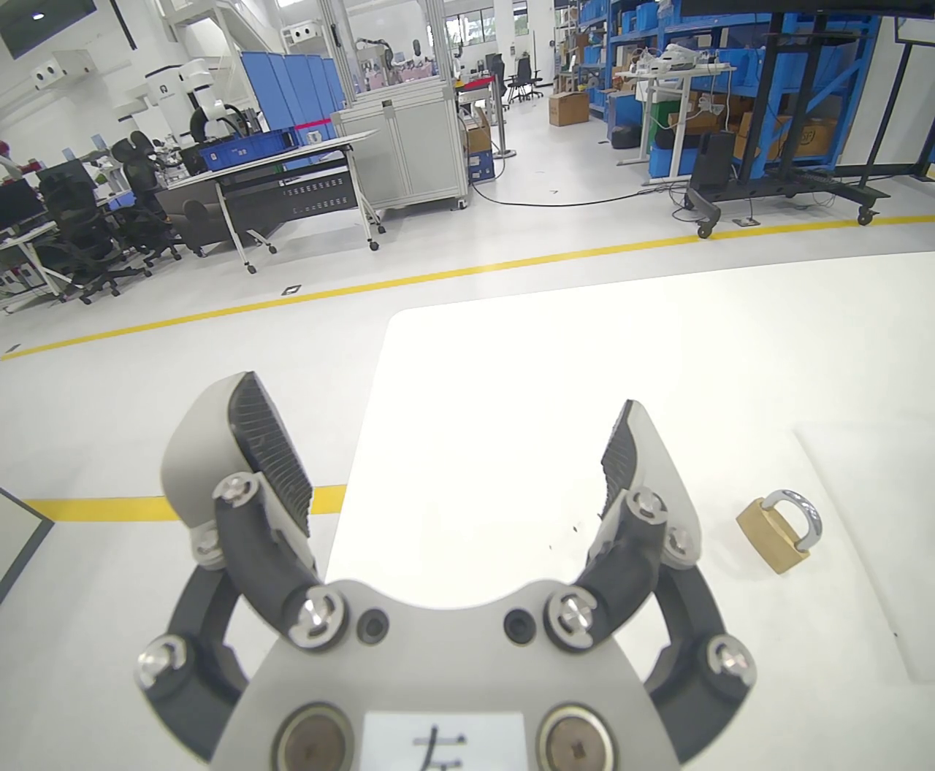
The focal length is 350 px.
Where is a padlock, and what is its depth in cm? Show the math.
Location: (781, 535)
Endpoints: (761, 498), (807, 556)
Size in the image = √((807 − 761)² + (556 − 498)²) = 74 px
True size ≈ 4.3 cm
Depth = focal length × true size ÷ size in the image = 350 × 4.3 ÷ 74 = 20.3 cm
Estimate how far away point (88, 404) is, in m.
1.815
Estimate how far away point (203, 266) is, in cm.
305.3
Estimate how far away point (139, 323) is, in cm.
242.7
